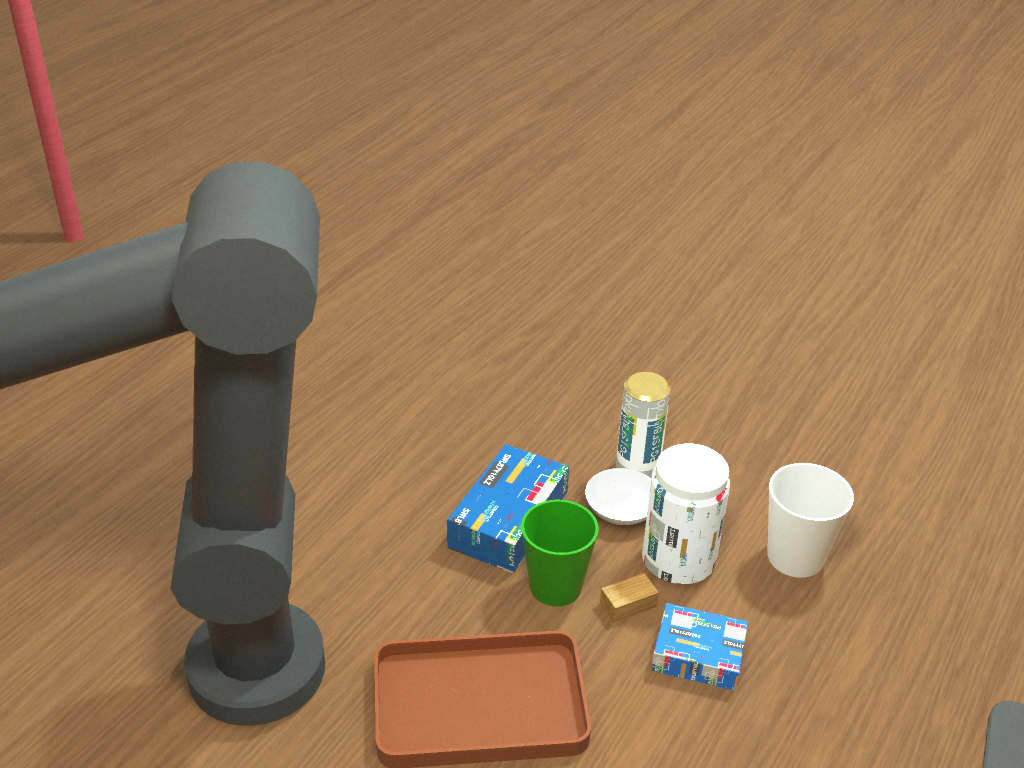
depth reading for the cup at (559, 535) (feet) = 4
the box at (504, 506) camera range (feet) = 4
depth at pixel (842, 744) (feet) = 4
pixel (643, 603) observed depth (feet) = 4
